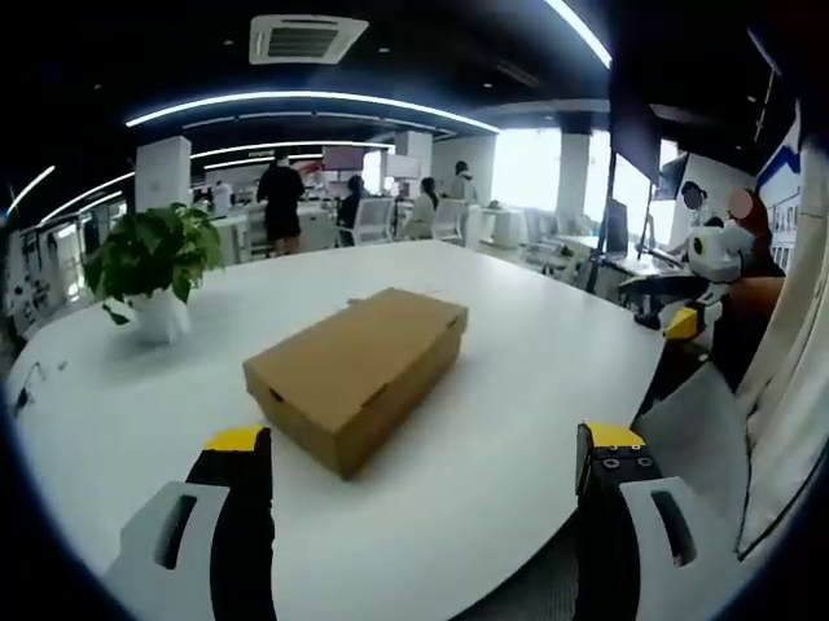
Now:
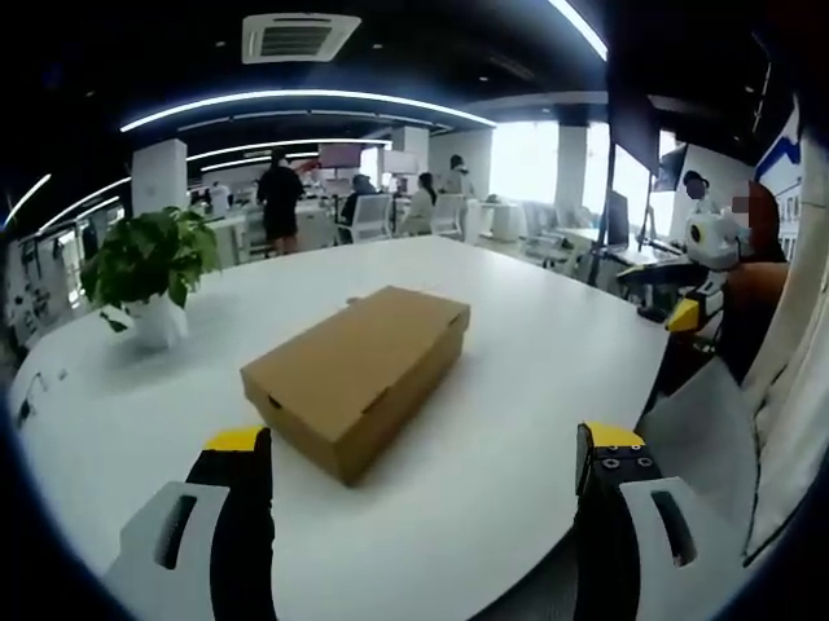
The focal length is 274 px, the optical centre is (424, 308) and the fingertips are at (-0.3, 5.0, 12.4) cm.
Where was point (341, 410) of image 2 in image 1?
[341, 404]
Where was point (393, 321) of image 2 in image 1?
[392, 322]
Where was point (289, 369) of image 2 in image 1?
[290, 364]
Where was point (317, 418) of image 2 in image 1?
[318, 411]
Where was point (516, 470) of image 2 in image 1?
[513, 470]
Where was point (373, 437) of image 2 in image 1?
[371, 433]
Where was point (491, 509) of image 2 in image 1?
[487, 507]
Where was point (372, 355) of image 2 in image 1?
[372, 353]
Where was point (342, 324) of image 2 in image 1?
[342, 323]
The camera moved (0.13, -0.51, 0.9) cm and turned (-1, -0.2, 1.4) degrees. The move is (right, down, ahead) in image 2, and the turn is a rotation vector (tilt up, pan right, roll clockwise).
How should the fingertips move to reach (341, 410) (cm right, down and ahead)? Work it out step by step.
Same point in image 1: (341, 404)
Lens distortion: small
Corrected for the turn = (341, 404) rotated by (1, 0.2, -1.4) degrees = (345, 401)
Shift in y = 401 − 410 = -9 px, too small to triangulate
Depth ≈ 21.9 cm
Right of the camera ≈ -7.3 cm
Down from the camera ≈ 8.9 cm
From the fingertips = (right, down, depth) − fingertips = (-7.3, 8.9, 21.9) − (-0.3, 5.0, 12.4) = (-7.0, 3.9, 9.5) cm
If I closed now, would that point be between the fingertips? no
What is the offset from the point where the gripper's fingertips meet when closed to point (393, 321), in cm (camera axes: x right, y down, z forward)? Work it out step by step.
Same point in image 1: (392, 322)
Lens distortion: small
Corrected for the turn = (392, 322) rotated by (1, 0.2, -1.4) degrees = (393, 318)
Shift in y = 318 − 321 = -3 px, too small to triangulate
Depth ≈ 36.8 cm
Right of the camera = (x − centre x) × depth / focal length = (393 − 424) × 36.8 / 274 = -4.2 cm
Down from the camera = (y − centre y) × depth / focal length = (321 − 308) × 36.8 / 274 = 1.7 cm
From the fingertips = (right, down, depth) − fingertips = (-4.2, 1.7, 36.8) − (-0.3, 5.0, 12.4) = (-3.9, -3.3, 24.4) cm
If I closed now, would that point be between the fingertips? no
